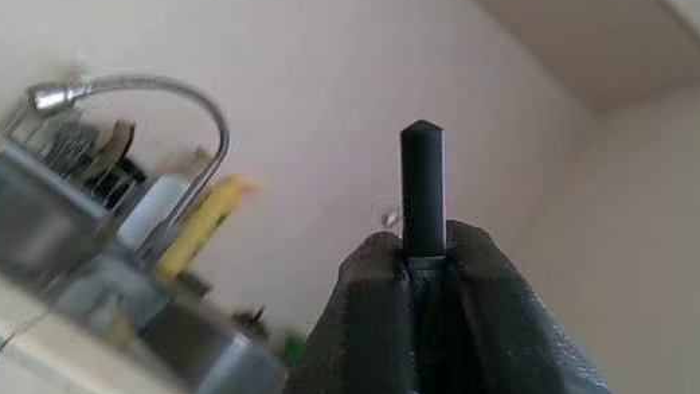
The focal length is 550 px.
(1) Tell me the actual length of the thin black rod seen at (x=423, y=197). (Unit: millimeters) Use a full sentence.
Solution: End to end, the thin black rod seen at (x=423, y=197) spans about 21 millimeters.
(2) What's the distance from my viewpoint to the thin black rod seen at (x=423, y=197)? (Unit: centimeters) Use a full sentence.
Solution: From where the picture was taken, the thin black rod seen at (x=423, y=197) is about 8.4 centimeters away.
